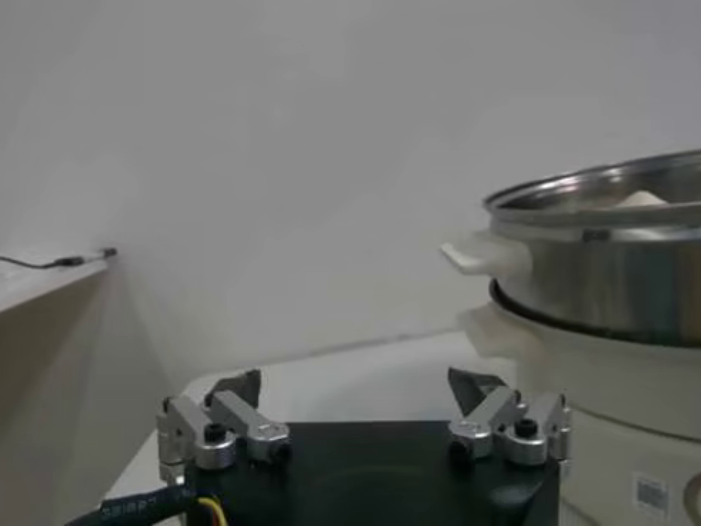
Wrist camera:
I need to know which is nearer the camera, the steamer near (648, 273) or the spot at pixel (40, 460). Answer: For the steamer near (648, 273) versus the spot at pixel (40, 460), closer to the camera is the steamer near (648, 273).
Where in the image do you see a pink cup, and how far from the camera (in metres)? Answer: I can't see the pink cup here.
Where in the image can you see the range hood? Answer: I can't find the range hood in this picture.
